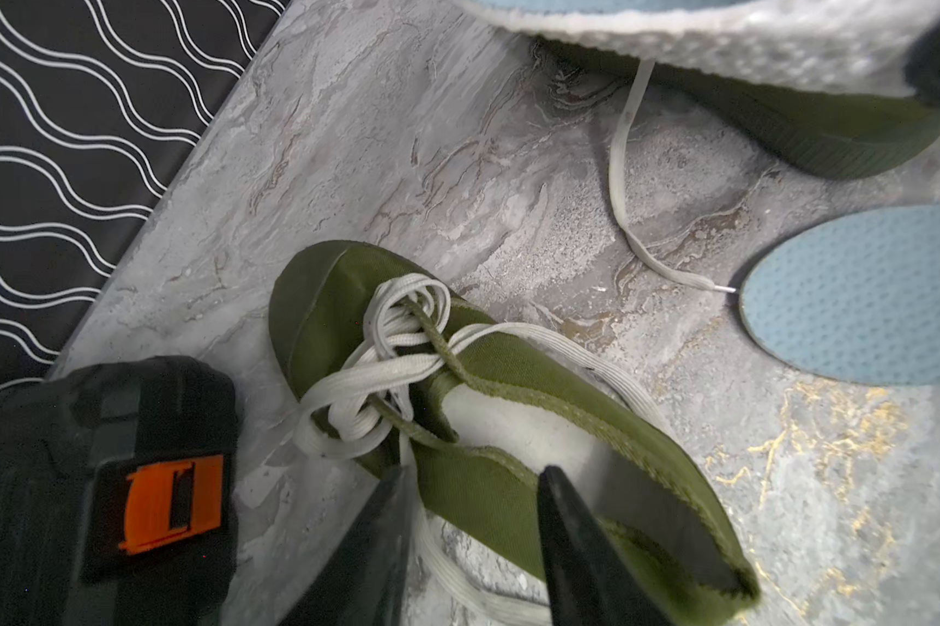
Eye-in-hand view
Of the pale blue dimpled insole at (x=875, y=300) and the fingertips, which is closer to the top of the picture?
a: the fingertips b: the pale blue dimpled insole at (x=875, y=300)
b

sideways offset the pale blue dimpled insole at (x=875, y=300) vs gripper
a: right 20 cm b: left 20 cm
a

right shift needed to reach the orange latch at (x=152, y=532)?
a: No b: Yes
a

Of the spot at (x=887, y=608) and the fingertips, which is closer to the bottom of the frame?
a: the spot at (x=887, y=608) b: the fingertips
a

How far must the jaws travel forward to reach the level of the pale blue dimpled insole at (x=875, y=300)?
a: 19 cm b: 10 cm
b

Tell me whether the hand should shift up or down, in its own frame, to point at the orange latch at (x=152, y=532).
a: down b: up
a

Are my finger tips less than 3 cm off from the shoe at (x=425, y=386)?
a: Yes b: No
b

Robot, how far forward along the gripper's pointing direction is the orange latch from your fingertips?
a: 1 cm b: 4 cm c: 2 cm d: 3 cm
b

